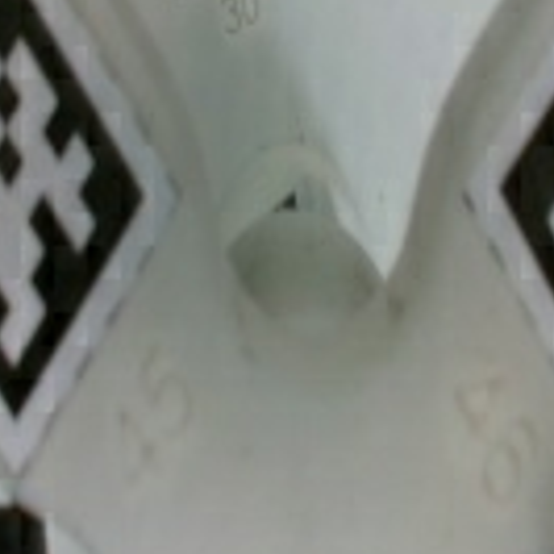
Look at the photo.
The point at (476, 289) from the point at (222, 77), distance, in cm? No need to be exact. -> 12cm
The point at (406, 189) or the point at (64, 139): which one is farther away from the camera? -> The point at (406, 189)
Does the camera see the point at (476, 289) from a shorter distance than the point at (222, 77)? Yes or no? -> Yes
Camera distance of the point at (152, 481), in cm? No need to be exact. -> 7cm
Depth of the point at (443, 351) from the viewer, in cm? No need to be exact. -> 7cm
